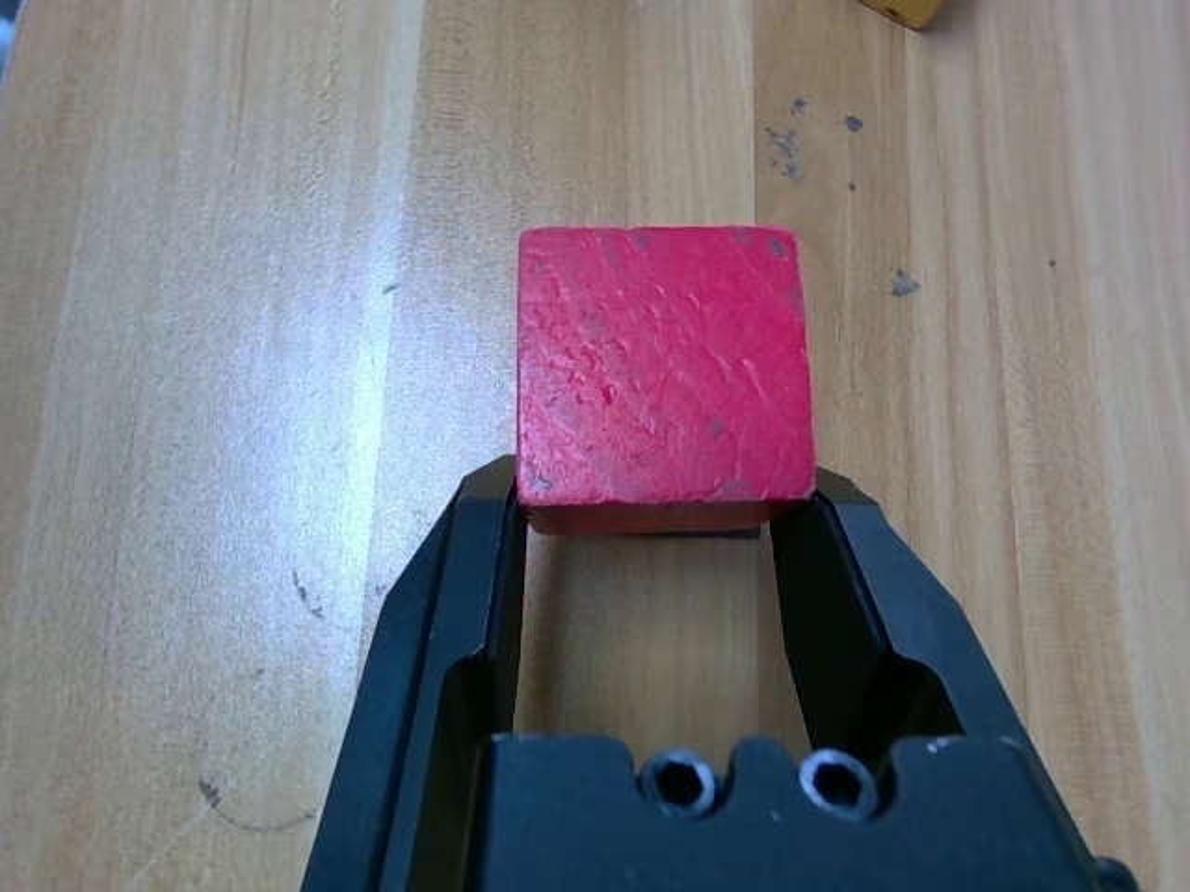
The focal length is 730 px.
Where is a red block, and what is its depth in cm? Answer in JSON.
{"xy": [666, 413], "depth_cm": 9.6}
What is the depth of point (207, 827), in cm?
13.4
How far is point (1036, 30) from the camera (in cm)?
18.6
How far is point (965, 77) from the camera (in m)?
0.182
